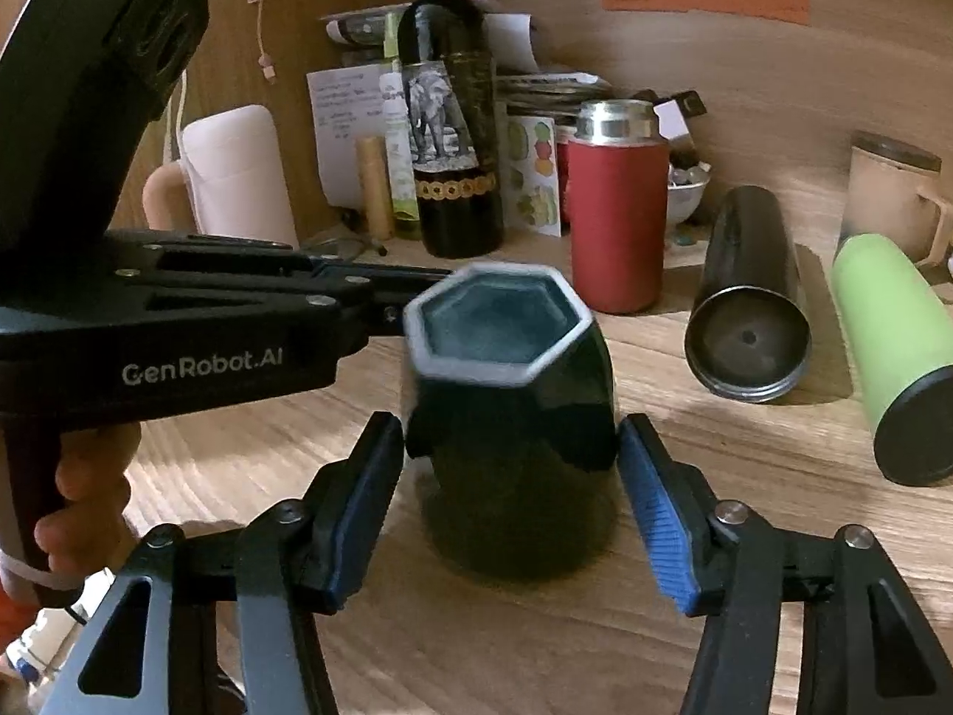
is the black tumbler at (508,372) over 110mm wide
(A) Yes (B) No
B
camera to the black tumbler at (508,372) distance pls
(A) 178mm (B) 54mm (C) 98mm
C
